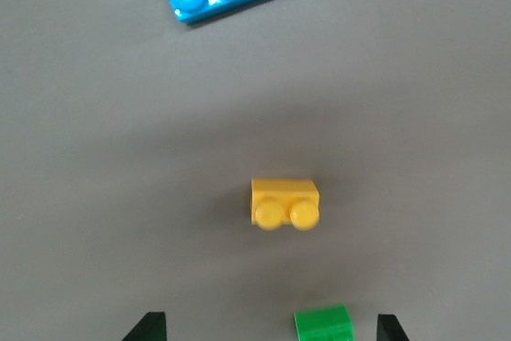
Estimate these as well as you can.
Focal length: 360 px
(1) Judging by the picture, is the gripper right of the green two-stud brick located at (324,329) or left of it?
Solution: left
(2) Looking at the picture, is the small orange-yellow two-stud plastic block located at (281,201) down or up from the green two-stud brick located at (324,329)? Just say which.
Solution: up
